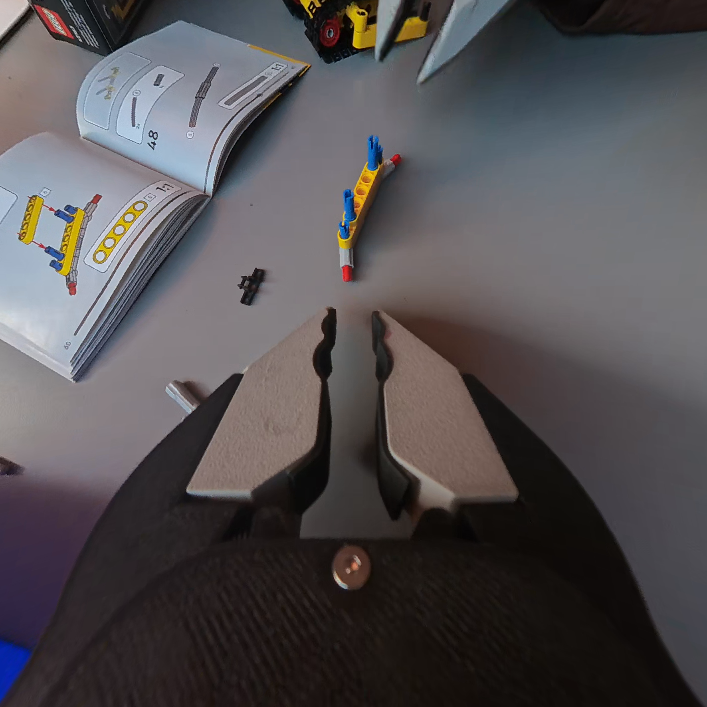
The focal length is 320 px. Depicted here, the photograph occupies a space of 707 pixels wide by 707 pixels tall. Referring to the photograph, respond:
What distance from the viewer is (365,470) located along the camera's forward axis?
146 mm

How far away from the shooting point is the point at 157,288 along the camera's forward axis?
6.79 inches

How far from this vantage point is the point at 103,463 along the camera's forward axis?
5.94 inches

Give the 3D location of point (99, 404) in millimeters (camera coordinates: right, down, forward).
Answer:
(-123, 25, 158)

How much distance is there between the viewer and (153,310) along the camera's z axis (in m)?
0.17

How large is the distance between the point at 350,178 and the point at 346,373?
0.384 feet

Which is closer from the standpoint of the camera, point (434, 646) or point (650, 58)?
point (434, 646)

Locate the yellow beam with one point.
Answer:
(359,204)

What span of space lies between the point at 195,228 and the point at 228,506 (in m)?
0.17

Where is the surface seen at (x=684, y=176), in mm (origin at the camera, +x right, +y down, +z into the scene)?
(188, -101, 177)

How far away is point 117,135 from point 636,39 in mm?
338

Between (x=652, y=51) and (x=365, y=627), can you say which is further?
(x=652, y=51)

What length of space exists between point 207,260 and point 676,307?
0.24m

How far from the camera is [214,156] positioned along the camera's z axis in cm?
17.7

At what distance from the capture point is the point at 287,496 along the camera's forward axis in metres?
0.07

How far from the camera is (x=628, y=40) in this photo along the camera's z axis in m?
0.20

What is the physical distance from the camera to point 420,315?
0.537 ft

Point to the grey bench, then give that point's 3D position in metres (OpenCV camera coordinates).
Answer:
(553, 249), at (0.107, -0.056, 0.170)

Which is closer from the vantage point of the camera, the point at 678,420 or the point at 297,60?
the point at 678,420

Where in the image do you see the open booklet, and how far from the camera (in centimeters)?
(109, 191), 16.8 centimeters
